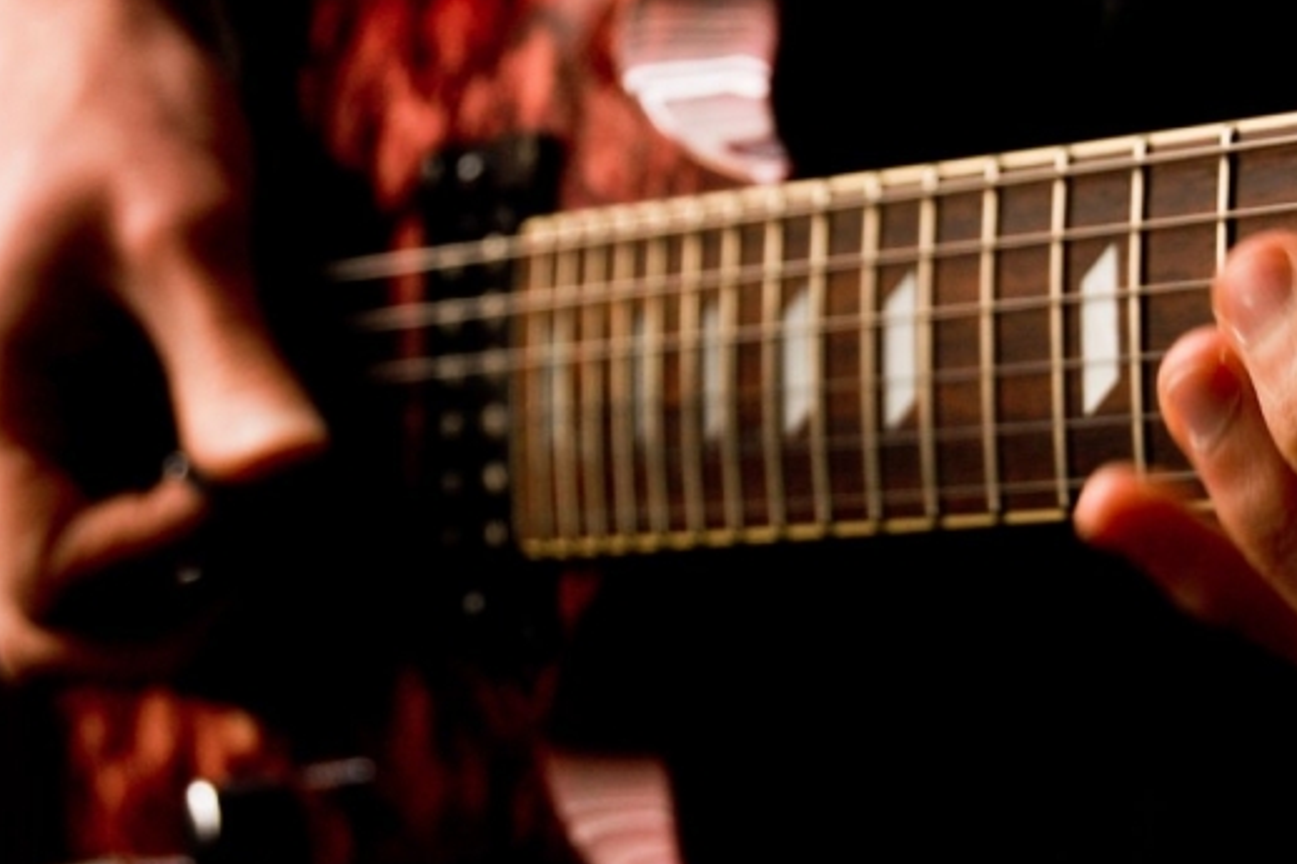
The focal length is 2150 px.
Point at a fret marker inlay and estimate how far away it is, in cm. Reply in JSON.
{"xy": [1100, 331], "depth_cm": 31.7}
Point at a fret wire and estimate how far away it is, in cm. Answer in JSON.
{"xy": [1057, 326], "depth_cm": 32.1}
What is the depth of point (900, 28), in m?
0.401
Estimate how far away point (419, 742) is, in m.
0.434
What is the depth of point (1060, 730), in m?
0.379
